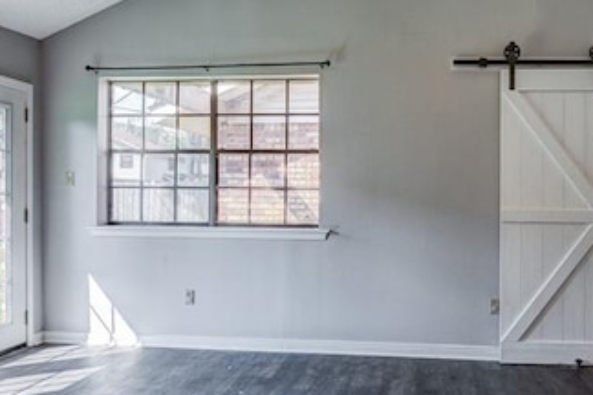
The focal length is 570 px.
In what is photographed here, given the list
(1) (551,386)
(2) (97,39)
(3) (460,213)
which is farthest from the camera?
(2) (97,39)

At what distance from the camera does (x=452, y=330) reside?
432 cm

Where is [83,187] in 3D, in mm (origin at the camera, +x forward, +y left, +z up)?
(5098, 1748, 71)

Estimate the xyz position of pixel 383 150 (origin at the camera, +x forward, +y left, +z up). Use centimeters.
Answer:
(448, -70, 36)

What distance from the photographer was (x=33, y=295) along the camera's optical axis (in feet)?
16.6

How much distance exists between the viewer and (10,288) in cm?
486

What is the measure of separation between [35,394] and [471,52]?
151 inches

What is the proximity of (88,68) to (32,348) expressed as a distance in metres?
2.35

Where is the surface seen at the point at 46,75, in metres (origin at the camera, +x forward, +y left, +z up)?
(5.20, 2.05, 1.00)

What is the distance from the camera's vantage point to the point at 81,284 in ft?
16.7

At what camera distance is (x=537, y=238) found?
416cm

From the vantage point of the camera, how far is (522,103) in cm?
420

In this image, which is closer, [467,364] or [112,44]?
[467,364]

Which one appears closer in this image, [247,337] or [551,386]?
[551,386]

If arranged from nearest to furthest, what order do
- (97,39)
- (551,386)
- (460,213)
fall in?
(551,386)
(460,213)
(97,39)

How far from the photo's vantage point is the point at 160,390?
3782 millimetres

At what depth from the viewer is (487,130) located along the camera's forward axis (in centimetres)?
430

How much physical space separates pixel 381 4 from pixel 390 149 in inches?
44.4

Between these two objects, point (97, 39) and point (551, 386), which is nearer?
point (551, 386)

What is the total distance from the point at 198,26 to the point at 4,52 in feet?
4.81

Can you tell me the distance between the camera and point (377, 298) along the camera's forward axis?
14.6 ft

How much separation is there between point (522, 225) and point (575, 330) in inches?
35.2

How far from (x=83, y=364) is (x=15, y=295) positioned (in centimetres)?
93
